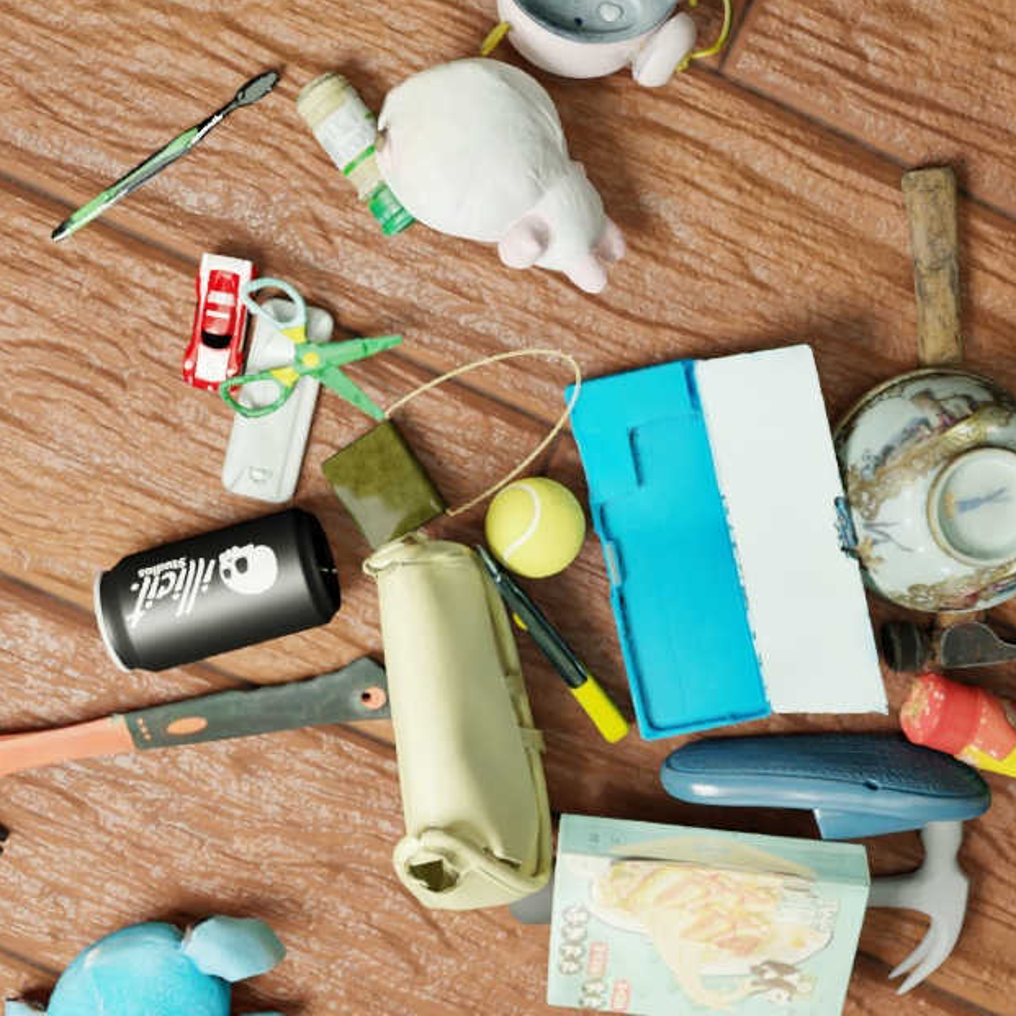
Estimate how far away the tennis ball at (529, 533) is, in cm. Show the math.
Opposite edges: (536, 476), (536, 578)
Physical size across the line of sight ≈ 6.7 cm
Size in pixels = 578 - 476 = 102 px
Focal length ≈ 1500 px
Depth = focal length × physical size / size in pixels = 1500 × 6.7 / 102 = 98.5 cm
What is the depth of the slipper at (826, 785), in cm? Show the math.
Opposite edges: (663, 785), (989, 785)
Physical size across the line of sight ≈ 21.3 cm
Size in pixels = 989 - 663 = 326 px
Depth = focal length × physical size / size in pixels = 1500 × 21.3 / 326 = 98.0 cm
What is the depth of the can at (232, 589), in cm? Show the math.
Opposite edges: (99, 626), (333, 558)
Physical size across the line of sight ≈ 16.1 cm
Size in pixels = √((333 - 99)² + (626 - 558)²) = 244 px
Depth = focal length × physical size / size in pixels = 1500 × 16.1 / 244 = 99.0 cm
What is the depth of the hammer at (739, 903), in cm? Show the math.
Opposite edges: (511, 909), (965, 915)
Physical size across the line of sight ≈ 31.0 cm
Size in pixels = √((965 - 511)² + (915 - 909)²) = 454 px
Depth = focal length × physical size / size in pixels = 1500 × 31.0 / 454 = 102.4 cm
